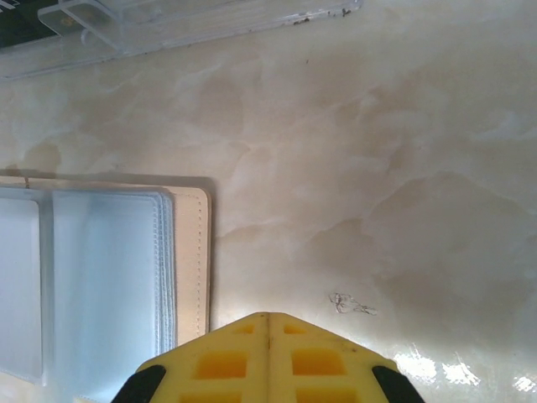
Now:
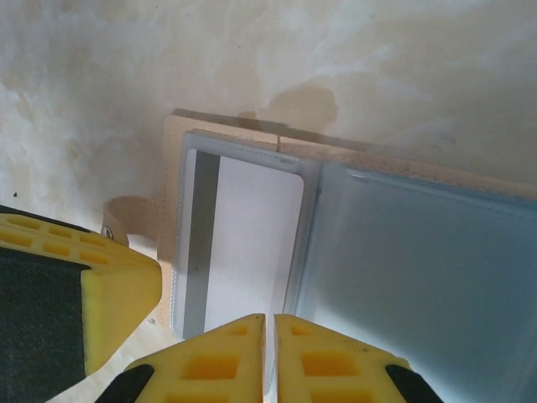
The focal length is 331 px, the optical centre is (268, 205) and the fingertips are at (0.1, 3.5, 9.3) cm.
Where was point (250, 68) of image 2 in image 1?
[9, 134]
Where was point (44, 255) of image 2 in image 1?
out of view
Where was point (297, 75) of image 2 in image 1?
[37, 136]
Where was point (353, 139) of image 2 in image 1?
[72, 173]
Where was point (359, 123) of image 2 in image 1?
[73, 163]
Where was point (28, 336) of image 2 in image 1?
out of view
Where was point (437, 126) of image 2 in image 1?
[109, 158]
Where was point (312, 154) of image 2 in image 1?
[48, 186]
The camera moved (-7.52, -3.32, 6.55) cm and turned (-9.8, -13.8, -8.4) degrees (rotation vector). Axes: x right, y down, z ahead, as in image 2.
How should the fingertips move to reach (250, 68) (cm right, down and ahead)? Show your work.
Match in image 1: (9, 134)
Lens distortion: small
Without the rotation = (9, 134) rotated by (9.8, 13.8, 8.4) degrees = (124, 57)
Shift in x = 124 - 250 = -126 px
Pixels from centre = 124 - 268 = -144 px
Depth = (focal length * move right - pixels from centre * move ahead) / shift = (331 * (-7.52) - (-144) * 6.55) / (-126) = (-2489.12 - (-943.2)) / (-126) = -1545.92 / (-126) = 12.3 cm
Right of the camera = (x - centre x) * depth / focal length = (250 - 268) * 12.3 / 331 = -0.7 cm
Down from the camera = (y - centre y) * depth / focal length = (68 - 205) * 12.3 / 331 = -5.1 cm
From the fingertips = (right, down, depth) - fingertips = (-0.7, -5.1, 12.3) - (0.1, 3.5, 9.3) = (-0.8, -8.6, 3.0) cm
Between the fingers? no
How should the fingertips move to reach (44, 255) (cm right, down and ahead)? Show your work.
Match in image 1: out of view, so can't triangulate
Estimated depth ~ 9.9 cm
Right of the camera = (x - centre x) * depth / focal length = (44 - 268) * 9.9 / 331 = -6.7 cm
Down from the camera = (y - centre y) * depth / focal length = (255 - 205) * 9.9 / 331 = 1.5 cm
From the fingertips = (right, down, depth) - fingertips = (-6.7, 1.5, 9.9) - (0.1, 3.5, 9.3) = (-6.8, -2.0, 0.6) cm
Between the fingers? no
